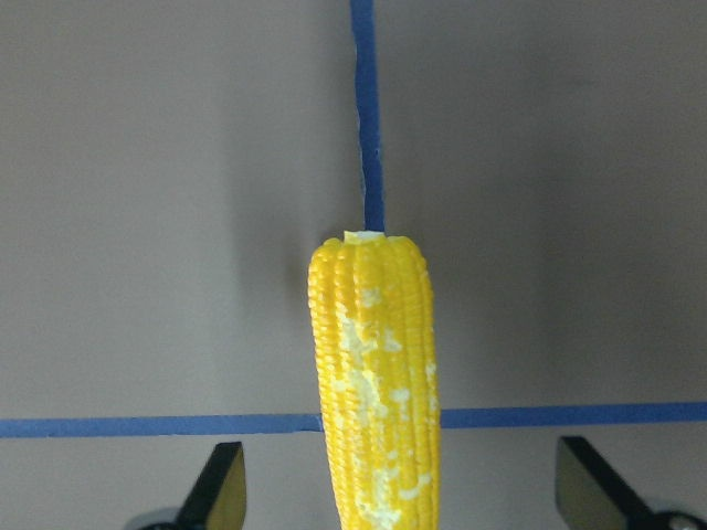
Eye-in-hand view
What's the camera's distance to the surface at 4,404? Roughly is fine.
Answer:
26 centimeters.
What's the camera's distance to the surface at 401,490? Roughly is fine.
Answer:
20 centimeters.
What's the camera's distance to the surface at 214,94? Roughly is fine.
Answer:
23 centimeters.
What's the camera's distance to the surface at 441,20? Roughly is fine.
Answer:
22 centimeters.
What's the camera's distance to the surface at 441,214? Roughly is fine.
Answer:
23 centimeters.
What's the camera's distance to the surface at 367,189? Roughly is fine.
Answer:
23 centimeters.
